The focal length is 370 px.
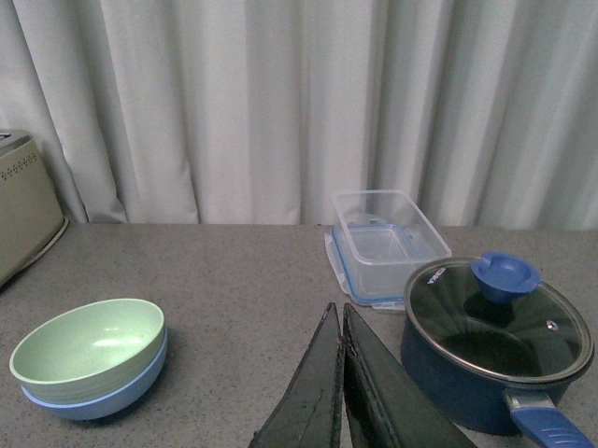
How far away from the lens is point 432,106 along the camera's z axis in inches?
23.60

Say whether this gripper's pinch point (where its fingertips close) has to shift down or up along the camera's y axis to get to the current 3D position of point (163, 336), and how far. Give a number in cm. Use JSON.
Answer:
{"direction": "down", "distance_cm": 8.9}

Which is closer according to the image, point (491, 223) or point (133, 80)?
point (133, 80)

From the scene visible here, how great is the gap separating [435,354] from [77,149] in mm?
601

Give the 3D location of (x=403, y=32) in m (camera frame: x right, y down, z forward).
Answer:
(0.158, -0.300, 0.563)

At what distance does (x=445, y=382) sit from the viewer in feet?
1.126

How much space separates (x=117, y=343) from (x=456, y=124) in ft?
1.974

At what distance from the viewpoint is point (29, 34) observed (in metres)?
0.512

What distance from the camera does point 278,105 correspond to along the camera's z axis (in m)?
0.589

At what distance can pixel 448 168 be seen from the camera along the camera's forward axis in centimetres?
66.8

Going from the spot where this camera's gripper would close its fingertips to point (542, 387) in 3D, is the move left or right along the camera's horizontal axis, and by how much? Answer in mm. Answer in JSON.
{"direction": "right", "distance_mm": 189}

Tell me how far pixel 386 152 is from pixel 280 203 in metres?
0.209

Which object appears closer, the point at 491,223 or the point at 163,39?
the point at 163,39

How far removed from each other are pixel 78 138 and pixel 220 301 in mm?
353

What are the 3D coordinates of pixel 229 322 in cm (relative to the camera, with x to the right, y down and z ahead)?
(-9.1, 12.1, 47.9)

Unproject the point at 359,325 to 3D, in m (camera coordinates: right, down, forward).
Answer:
(0.014, 0.023, 0.090)

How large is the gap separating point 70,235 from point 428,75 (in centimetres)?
67.4

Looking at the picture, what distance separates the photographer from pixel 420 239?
0.599m

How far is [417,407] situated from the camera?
0.213 feet

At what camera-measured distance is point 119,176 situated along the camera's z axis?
26.19 inches

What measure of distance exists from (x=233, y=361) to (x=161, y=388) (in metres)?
0.080

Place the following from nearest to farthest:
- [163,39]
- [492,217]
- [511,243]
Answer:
1. [163,39]
2. [511,243]
3. [492,217]

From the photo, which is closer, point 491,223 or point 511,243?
point 511,243

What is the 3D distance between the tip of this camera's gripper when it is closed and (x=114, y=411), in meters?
0.331

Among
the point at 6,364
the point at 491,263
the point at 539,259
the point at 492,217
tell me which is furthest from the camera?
the point at 492,217

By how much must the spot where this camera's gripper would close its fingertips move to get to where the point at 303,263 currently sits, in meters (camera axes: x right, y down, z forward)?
(-0.002, 0.034, 0.497)

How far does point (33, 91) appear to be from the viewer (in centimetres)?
57.2
